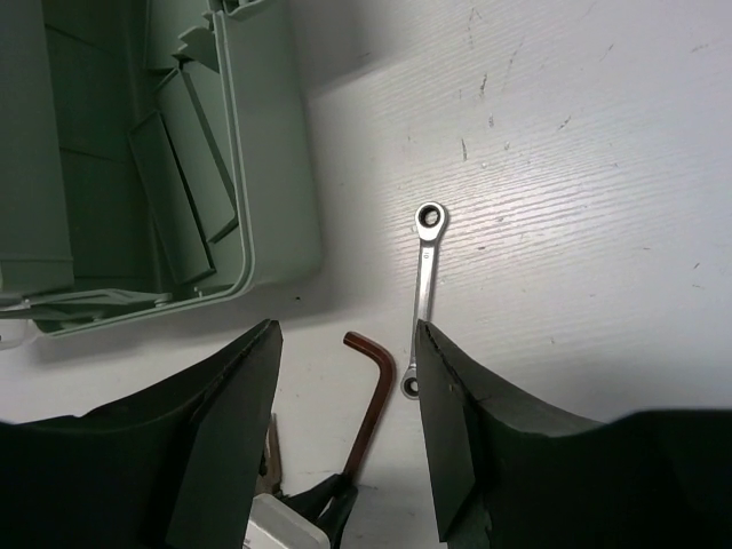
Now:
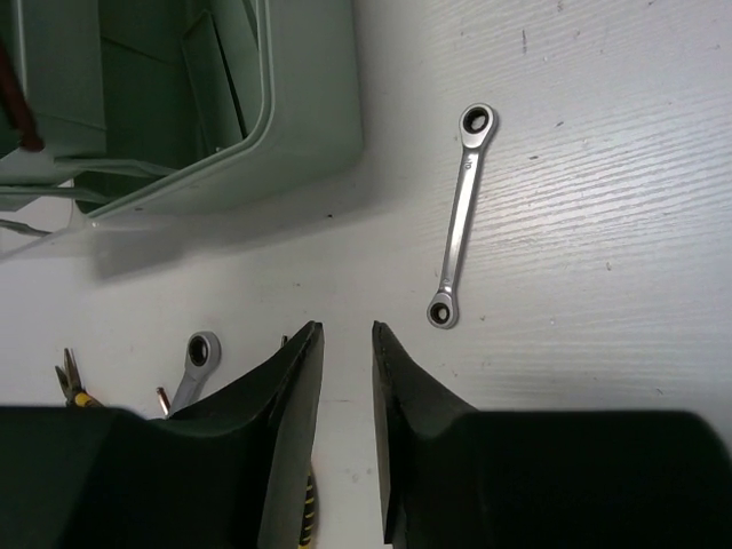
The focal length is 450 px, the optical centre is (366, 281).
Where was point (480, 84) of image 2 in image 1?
[429, 183]
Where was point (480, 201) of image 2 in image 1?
[439, 285]
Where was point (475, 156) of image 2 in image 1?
[431, 247]
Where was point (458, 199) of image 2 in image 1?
[419, 284]
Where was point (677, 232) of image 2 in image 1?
[603, 311]
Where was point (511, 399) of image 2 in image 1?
hidden
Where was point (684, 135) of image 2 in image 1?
[599, 232]
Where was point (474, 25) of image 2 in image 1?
[418, 132]
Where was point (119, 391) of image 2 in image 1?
hidden
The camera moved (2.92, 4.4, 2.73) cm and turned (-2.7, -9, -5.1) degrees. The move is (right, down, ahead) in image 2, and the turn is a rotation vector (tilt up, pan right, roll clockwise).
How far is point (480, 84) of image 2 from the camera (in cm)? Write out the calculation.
Match in image 1: (429, 183)
Lens distortion: small
With the camera's turn undone = (429, 183) rotated by (2.7, 9, 5.1) degrees = (514, 166)
Shift in y = 166 - 84 = 82 px
Pixels from centre = 166 - 281 = -115 px
Depth = (focal length · move down - pixels from centre · move ahead) / shift = (450 · 4.4 - (-115) · 2.73) / 82 = (1980 - (-313.95)) / 82 = 2293.95 / 82 = 28.0 cm
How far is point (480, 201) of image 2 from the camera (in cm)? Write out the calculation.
Match in image 1: (439, 285)
Lens distortion: small
With the camera's turn undone = (439, 285) rotated by (2.7, 9, 5.1) degrees = (514, 273)
Shift in y = 273 - 201 = 72 px
Pixels from centre = 273 - 281 = -8 px
Depth = (focal length · move down - pixels from centre · move ahead) / shift = (450 · 4.4 - (-8) · 2.73) / 72 = (1980 - (-21.84)) / 72 = 2001.84 / 72 = 27.8 cm
